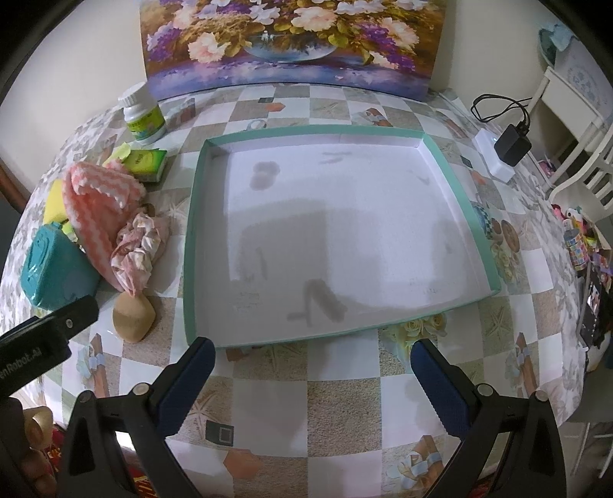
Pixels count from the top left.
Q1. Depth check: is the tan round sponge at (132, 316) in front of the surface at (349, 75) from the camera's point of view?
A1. Yes

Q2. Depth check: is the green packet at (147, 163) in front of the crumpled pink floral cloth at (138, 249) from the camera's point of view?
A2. No

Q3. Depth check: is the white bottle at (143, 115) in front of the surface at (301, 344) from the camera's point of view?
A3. No

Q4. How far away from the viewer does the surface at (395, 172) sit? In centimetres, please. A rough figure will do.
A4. About 26 cm

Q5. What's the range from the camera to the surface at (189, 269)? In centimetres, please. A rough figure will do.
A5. About 18 cm

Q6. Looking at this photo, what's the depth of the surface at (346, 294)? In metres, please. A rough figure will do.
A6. About 0.21 m

